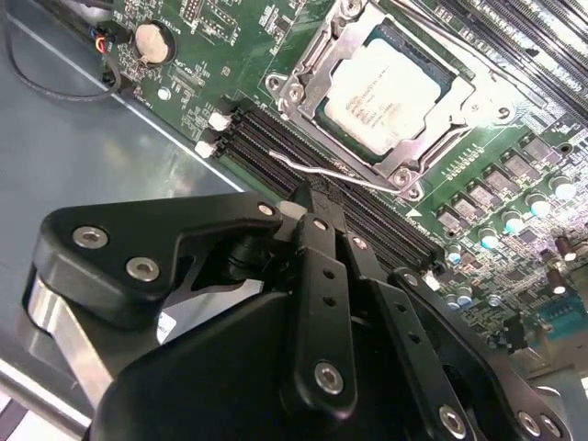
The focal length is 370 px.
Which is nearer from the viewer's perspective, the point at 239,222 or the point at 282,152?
the point at 239,222

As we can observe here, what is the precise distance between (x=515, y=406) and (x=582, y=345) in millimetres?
149

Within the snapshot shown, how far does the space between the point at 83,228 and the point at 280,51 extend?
141mm

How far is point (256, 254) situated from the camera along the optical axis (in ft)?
0.353

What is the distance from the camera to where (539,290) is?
20.3cm

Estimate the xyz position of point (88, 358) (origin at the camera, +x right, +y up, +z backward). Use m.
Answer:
(-0.036, -0.025, -0.063)

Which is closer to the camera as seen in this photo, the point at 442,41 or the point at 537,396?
the point at 537,396

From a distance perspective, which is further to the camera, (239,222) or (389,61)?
(389,61)

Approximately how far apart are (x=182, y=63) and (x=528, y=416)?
0.684 ft

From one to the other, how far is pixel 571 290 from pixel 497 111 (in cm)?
11.1

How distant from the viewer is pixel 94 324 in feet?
0.216

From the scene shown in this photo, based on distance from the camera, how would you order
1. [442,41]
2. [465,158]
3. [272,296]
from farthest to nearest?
[465,158] > [442,41] > [272,296]

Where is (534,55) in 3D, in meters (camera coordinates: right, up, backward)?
(0.098, 0.066, -0.146)

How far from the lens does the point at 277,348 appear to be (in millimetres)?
72

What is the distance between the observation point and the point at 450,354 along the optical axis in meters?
0.097

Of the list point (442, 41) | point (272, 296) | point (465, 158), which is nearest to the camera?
point (272, 296)

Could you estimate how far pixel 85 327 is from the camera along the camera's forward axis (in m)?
0.065

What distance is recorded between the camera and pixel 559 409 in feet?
0.582

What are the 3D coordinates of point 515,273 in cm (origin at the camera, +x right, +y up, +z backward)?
(12.5, -3.0, -20.1)

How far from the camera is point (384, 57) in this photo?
15.8 centimetres

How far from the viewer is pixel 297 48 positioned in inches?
6.90

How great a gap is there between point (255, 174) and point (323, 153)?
0.045 meters

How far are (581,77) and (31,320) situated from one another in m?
0.199
